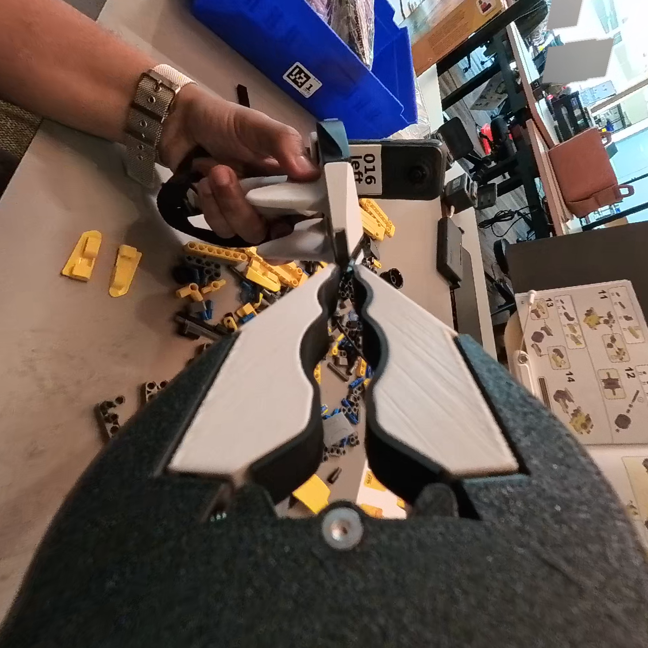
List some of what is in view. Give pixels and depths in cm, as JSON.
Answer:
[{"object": "wristwatch", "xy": [155, 118], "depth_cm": 25.0}, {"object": "blue bin", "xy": [293, 17], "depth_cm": 35.5}, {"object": "grey table", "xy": [17, 339], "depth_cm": 22.4}, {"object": "open instruction booklet", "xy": [606, 362], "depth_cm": 38.0}]

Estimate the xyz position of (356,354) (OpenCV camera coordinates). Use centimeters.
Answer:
(4.0, 3.2, 40.8)

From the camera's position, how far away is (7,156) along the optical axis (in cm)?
36.8

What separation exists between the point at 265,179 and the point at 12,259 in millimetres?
160

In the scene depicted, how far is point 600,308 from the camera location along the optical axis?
400 millimetres

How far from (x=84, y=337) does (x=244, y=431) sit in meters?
0.221

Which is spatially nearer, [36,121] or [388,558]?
[388,558]

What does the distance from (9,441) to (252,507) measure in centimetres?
22.2

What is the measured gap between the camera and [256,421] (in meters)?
0.075

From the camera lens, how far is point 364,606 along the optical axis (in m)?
0.047

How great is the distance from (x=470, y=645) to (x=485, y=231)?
3566 mm

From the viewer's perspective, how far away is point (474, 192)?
28.19 inches

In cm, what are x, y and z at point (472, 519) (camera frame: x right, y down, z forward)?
(2.5, 3.2, 5.9)

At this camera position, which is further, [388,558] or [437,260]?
[437,260]

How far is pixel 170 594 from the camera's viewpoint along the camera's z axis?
1.95 inches

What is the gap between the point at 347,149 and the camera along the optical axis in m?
0.194

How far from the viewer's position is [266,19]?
362 mm

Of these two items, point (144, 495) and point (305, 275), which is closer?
point (144, 495)
